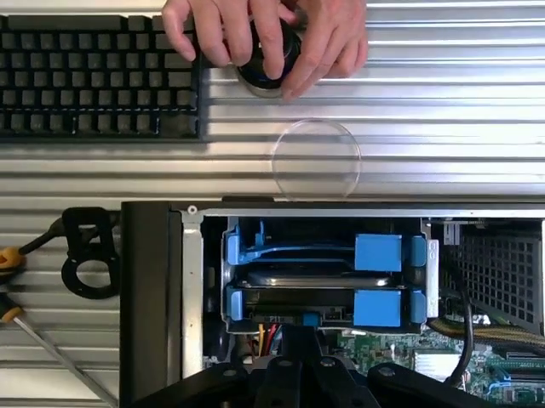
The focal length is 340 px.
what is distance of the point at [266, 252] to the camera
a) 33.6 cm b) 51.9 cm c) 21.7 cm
c
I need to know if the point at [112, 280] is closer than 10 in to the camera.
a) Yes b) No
b
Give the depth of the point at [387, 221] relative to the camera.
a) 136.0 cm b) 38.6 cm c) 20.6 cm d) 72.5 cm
c
